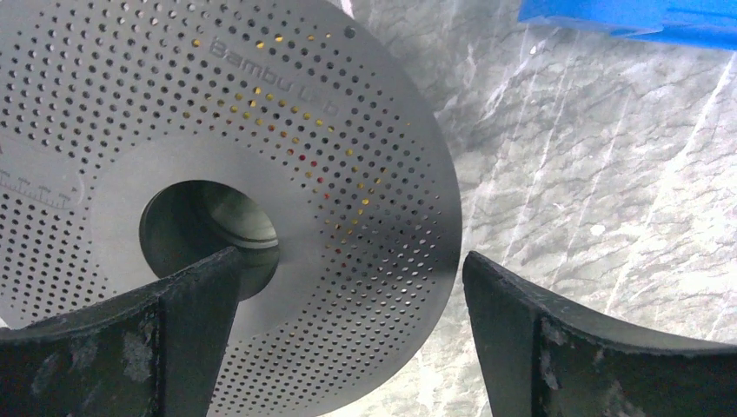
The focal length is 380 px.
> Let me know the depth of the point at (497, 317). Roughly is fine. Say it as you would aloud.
One hundred nine millimetres.
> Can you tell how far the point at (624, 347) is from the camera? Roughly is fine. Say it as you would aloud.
Fifty-six millimetres.
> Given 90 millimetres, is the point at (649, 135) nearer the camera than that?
No.
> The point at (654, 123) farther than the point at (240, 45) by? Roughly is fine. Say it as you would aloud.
Seventy-five millimetres.
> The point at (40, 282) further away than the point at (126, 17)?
Yes.
